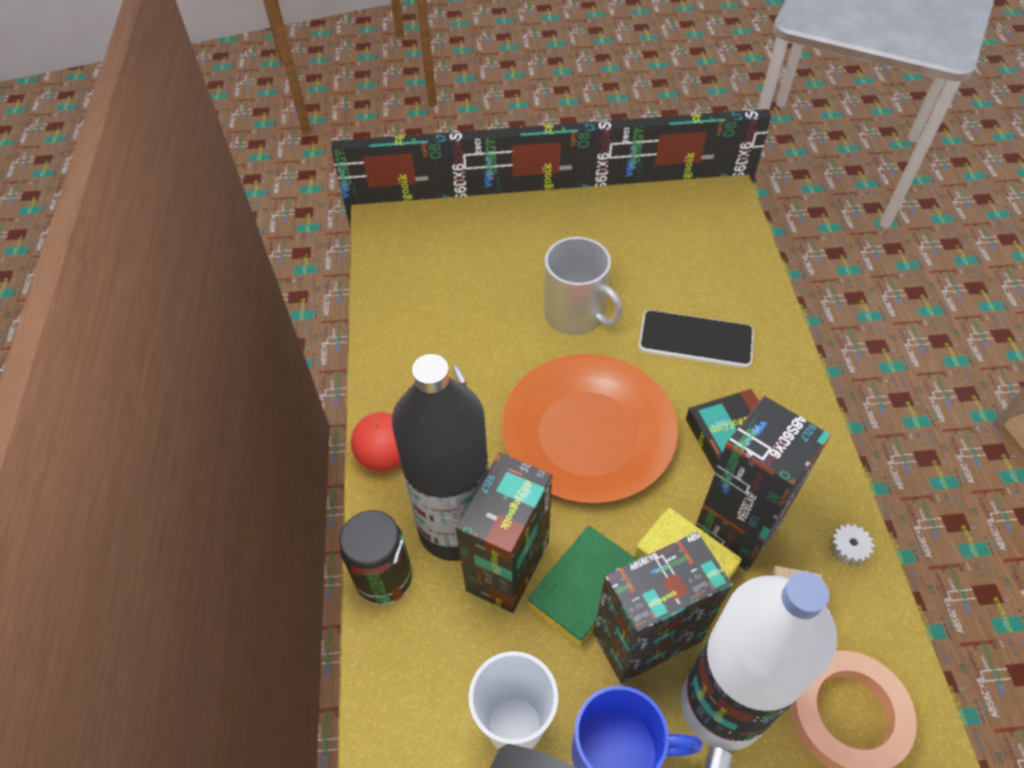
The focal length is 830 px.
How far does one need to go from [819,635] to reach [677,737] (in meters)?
0.215

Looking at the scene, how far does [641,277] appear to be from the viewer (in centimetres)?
119.3

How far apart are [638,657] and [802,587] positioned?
0.255m

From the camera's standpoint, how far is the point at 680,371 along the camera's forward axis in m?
1.095

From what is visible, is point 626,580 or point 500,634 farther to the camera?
point 500,634

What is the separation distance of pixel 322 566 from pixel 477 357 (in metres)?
0.710

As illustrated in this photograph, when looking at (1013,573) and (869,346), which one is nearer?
(1013,573)

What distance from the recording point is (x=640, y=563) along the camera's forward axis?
0.767 meters

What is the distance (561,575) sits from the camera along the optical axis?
90.8cm

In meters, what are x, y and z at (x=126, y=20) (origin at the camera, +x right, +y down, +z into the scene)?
(-0.410, -0.387, 0.882)

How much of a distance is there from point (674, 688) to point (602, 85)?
6.765 feet

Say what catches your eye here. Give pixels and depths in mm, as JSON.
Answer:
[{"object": "bottle", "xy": [440, 452], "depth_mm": 753}]

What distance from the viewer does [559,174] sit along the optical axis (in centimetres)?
127.9

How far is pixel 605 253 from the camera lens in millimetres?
1083

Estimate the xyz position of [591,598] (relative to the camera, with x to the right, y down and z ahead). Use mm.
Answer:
(86, 231, 892)

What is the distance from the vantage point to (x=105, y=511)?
0.715 metres

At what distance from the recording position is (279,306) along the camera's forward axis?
1438 mm

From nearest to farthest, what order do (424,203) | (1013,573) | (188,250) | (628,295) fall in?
(188,250) → (628,295) → (424,203) → (1013,573)
